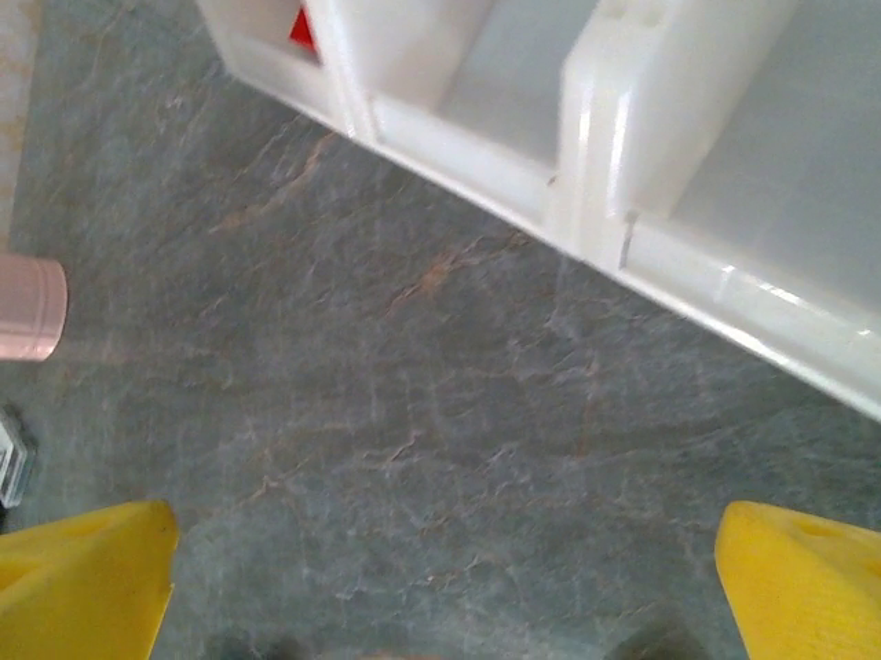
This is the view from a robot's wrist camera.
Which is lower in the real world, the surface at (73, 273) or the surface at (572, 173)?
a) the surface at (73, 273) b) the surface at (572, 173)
a) the surface at (73, 273)
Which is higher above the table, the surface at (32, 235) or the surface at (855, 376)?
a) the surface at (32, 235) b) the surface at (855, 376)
b) the surface at (855, 376)
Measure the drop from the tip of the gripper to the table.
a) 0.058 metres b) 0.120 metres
b) 0.120 metres
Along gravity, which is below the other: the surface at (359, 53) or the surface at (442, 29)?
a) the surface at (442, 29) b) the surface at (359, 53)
a) the surface at (442, 29)
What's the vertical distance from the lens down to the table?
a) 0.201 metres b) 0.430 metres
a) 0.201 metres
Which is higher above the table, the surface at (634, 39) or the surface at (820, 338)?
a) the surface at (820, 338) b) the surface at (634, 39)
b) the surface at (634, 39)
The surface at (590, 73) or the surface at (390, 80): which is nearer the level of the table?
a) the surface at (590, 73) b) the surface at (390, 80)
b) the surface at (390, 80)
